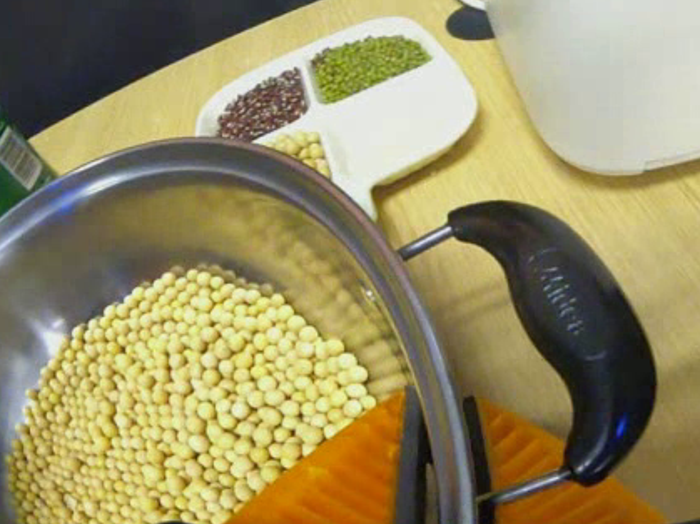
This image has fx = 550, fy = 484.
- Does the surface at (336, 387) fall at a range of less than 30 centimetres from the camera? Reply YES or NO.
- YES
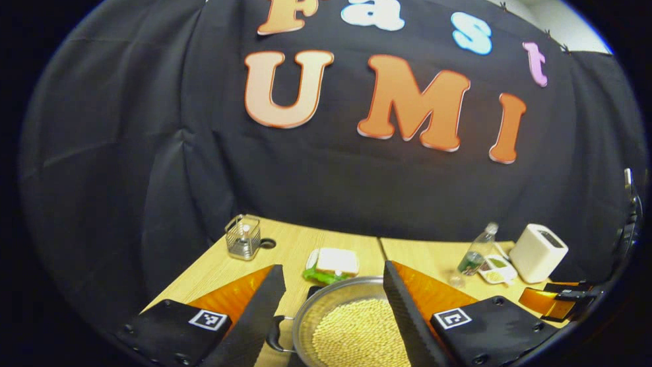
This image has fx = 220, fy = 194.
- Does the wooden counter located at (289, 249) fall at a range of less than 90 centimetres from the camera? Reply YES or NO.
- YES
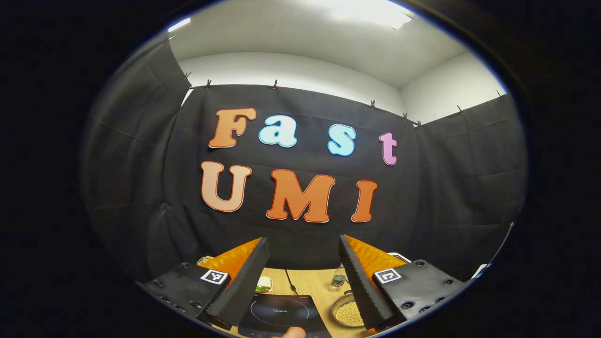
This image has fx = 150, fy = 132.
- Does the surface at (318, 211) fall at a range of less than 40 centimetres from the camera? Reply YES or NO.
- NO
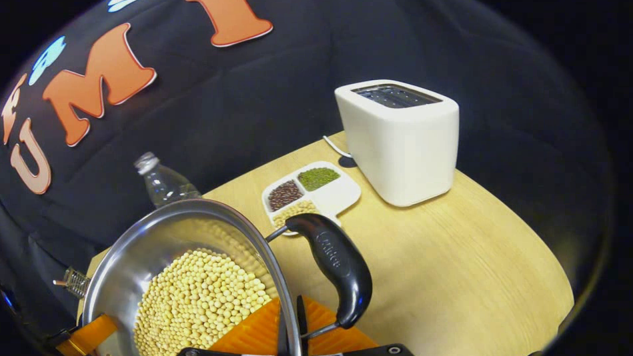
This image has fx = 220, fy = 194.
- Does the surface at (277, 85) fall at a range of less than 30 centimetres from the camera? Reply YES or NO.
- NO
